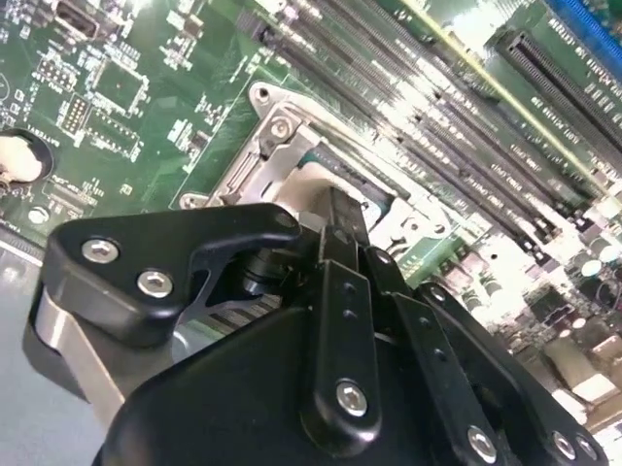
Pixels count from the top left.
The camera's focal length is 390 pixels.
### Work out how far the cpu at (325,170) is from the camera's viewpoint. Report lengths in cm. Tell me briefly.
In this image, the depth of the cpu at (325,170) is roughly 15.4 cm.

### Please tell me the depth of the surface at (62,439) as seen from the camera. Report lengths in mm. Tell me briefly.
The surface at (62,439) appears at a camera distance of 263 mm.

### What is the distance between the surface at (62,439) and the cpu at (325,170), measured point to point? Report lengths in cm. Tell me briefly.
The straight-line distance between the surface at (62,439) and the cpu at (325,170) is 26.7 cm.

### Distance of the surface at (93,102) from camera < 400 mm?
yes

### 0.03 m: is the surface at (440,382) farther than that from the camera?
yes

